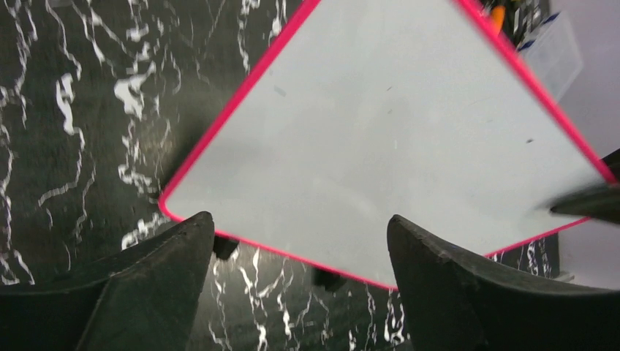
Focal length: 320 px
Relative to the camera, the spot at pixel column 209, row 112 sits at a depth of 34.6 centimeters.
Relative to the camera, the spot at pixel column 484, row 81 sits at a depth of 18.4 centimeters.
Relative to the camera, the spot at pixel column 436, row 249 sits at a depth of 9.5 centimeters.
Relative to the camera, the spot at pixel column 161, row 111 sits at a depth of 32.3 centimeters.
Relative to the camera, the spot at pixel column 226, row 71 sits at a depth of 35.5 centimeters.
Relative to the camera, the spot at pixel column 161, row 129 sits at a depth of 32.3 centimeters.
